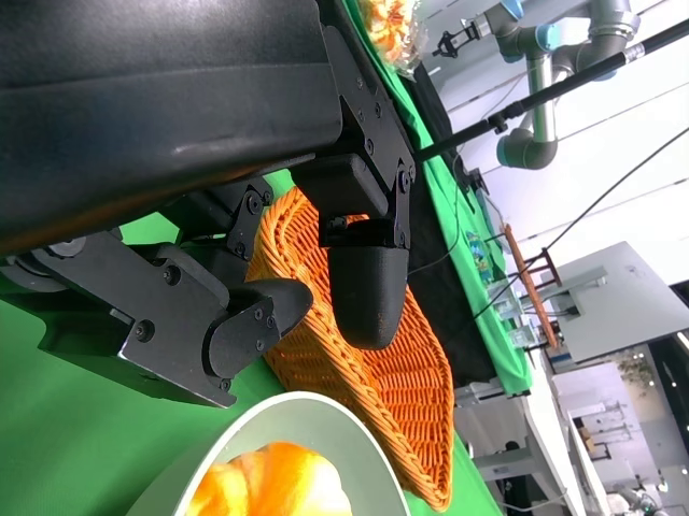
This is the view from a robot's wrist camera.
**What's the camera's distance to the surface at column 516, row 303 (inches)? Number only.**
39.8

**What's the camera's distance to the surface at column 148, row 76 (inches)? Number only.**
2.5

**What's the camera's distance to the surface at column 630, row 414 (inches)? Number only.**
212.9

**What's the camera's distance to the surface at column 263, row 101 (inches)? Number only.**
3.3

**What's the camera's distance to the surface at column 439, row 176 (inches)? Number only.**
36.3

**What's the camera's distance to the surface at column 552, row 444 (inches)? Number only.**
49.3

